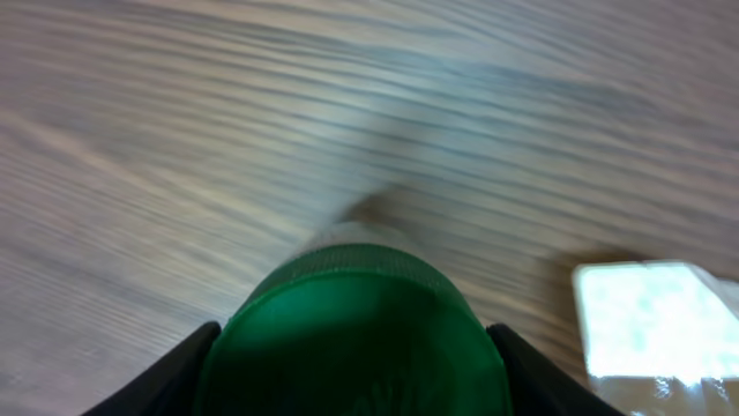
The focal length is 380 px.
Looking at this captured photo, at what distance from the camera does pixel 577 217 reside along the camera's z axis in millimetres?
194

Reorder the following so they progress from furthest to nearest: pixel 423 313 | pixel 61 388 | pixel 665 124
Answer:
1. pixel 61 388
2. pixel 665 124
3. pixel 423 313

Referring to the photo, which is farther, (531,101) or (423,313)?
(531,101)

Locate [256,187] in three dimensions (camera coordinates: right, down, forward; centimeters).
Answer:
(-6.0, -1.0, 20.6)

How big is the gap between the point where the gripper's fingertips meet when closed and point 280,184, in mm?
128

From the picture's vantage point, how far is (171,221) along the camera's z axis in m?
0.213

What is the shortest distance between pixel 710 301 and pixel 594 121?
11.3 centimetres

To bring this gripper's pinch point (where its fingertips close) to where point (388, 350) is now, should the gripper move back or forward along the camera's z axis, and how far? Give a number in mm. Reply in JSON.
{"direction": "back", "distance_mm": 23}

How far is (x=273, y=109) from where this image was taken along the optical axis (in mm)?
199

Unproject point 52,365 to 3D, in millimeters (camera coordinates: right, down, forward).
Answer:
(-197, 100, 233)

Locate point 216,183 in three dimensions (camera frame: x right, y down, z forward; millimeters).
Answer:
(-83, -13, 207)

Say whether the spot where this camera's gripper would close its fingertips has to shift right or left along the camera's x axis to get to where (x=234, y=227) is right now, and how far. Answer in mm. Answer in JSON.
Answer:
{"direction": "left", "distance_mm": 73}

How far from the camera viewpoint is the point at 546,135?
19.0 centimetres

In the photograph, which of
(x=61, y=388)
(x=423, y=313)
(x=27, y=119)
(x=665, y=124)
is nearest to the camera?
(x=423, y=313)

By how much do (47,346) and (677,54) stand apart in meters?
0.388

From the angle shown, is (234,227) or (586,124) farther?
(234,227)

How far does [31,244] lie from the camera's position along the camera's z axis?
222 mm

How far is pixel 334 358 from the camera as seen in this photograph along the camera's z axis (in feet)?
0.237

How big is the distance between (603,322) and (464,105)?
0.453 feet

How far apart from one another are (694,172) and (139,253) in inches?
11.91

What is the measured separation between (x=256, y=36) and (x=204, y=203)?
0.310 feet

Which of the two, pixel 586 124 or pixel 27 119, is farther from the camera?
pixel 27 119

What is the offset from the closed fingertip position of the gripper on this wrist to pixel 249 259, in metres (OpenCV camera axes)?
(-0.066, -0.005, 0.117)

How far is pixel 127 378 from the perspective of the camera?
0.230 meters

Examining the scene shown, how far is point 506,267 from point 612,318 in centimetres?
6.3

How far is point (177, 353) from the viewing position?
76 mm

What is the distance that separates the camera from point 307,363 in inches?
2.85
